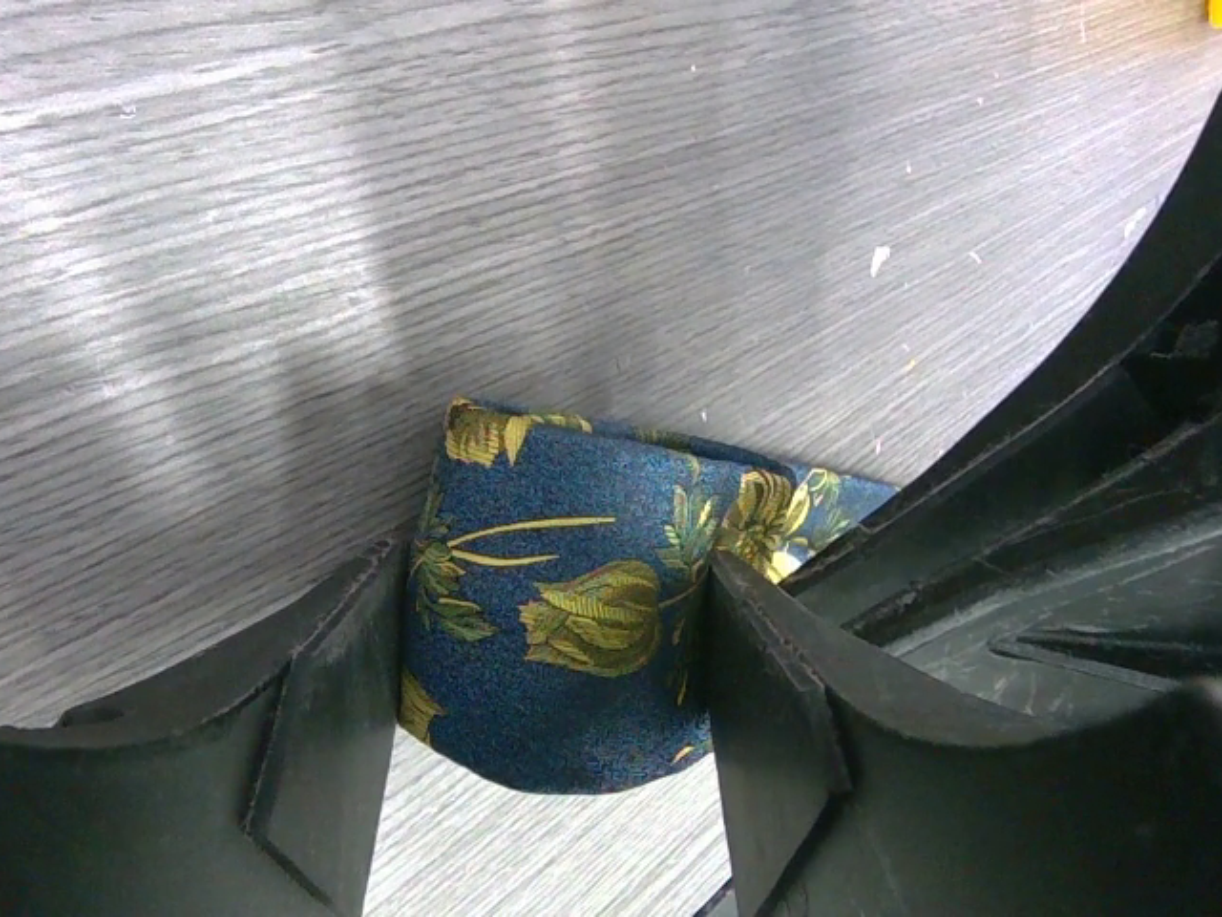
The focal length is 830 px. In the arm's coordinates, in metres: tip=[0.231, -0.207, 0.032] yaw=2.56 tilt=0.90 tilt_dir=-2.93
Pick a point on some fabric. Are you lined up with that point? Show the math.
Fabric: pixel (583, 511)
Spot straight below the gripper: (476, 529)
Offset right in the picture: about -0.015 m, ignoring height (the point only appears right of the landing spot because of the viewpoint)
Offset up in the picture: about 0.020 m
Picture right, in the arm's axes = (cos(yaw), sin(yaw)) = (cos(2.56), sin(2.56)) = (-0.836, 0.549)
Picture up, in the arm's axes = (-sin(yaw), cos(yaw)) = (-0.549, -0.836)
Move = offset right * picture right + offset up * picture up = -0.015 * (-0.836, 0.549) + 0.020 * (-0.549, -0.836) = (0.002, -0.025) m
Goal = tip + move = (0.231, -0.207) + (0.002, -0.025) = (0.233, -0.232) m
Distance to move = sqrt(0.002^2 + (-0.025)^2) = 0.025 m
Lined up (within 0.02 m)? 0.025 >= 0.02, so no
